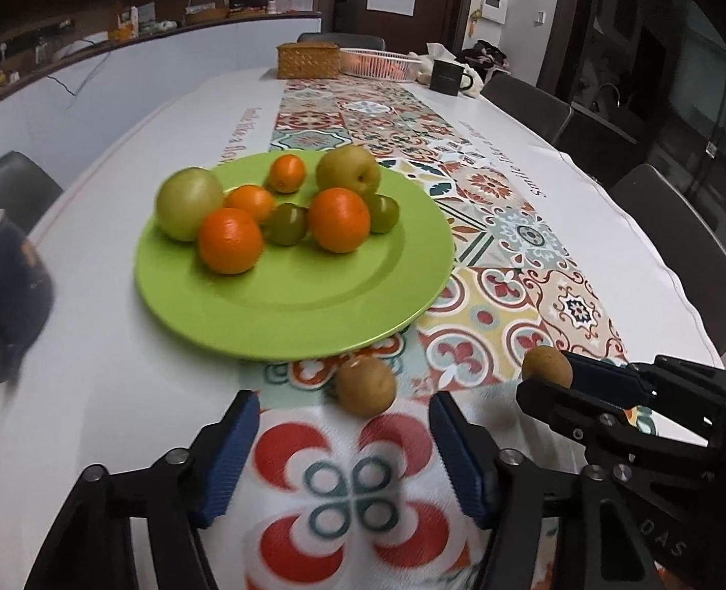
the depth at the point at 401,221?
0.226 metres
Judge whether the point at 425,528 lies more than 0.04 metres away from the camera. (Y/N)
Y
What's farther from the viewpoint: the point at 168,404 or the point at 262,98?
the point at 262,98
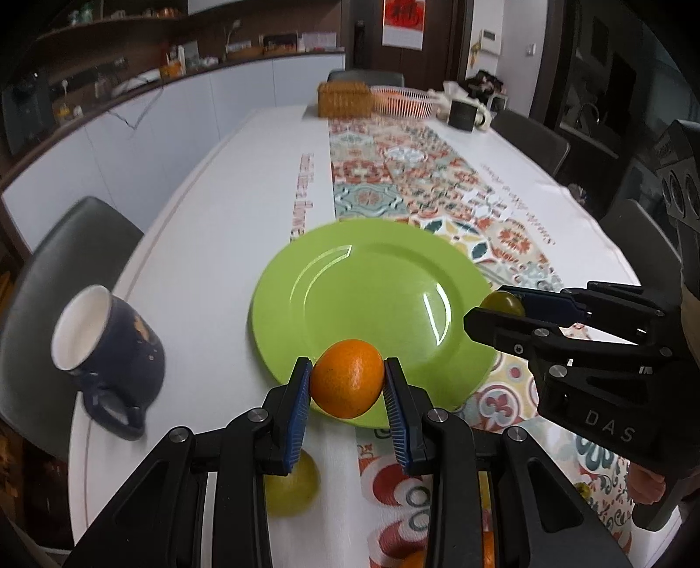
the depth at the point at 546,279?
0.274 metres
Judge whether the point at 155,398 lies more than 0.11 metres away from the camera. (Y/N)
Y
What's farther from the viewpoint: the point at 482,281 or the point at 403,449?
the point at 482,281
